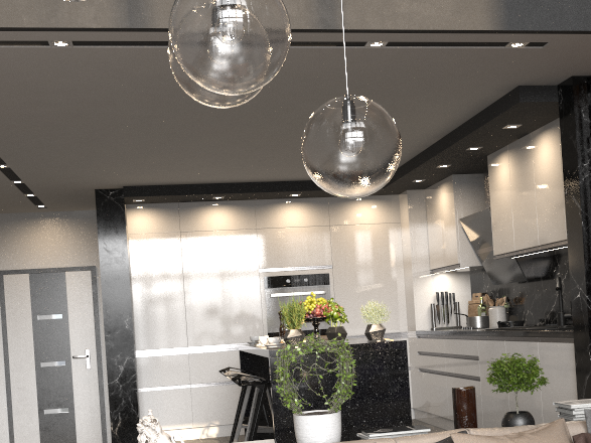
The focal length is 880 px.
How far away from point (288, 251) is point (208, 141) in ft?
8.39

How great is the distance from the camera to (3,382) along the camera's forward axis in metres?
9.28

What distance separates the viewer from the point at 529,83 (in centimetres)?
529

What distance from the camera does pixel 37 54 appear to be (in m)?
4.33

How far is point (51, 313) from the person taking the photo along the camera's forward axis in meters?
9.41

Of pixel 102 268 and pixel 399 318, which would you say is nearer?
pixel 102 268

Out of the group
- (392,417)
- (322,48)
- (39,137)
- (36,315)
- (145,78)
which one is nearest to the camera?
(322,48)

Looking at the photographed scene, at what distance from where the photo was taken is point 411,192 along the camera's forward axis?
28.7 ft

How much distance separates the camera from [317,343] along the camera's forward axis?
3.86m

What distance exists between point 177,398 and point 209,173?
225 cm

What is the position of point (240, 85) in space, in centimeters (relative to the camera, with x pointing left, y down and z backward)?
(11, -26, -175)

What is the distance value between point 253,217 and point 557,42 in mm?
4693

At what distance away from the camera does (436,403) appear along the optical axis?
8010 millimetres

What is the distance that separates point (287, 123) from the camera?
602cm

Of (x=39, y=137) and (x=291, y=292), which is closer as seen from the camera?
(x=39, y=137)

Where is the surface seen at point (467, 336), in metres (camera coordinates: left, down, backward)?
(-1.42, 0.94, -7.12)

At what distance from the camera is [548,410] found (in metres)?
5.62

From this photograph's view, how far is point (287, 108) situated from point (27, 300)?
4.93 meters

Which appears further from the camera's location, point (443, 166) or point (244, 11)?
point (443, 166)

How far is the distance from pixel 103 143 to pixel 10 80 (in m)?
1.64

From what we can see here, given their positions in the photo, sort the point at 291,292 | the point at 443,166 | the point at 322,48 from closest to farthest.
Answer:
the point at 322,48
the point at 443,166
the point at 291,292

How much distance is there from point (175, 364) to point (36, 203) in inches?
84.5

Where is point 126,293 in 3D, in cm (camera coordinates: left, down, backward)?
(155, 67, -820)
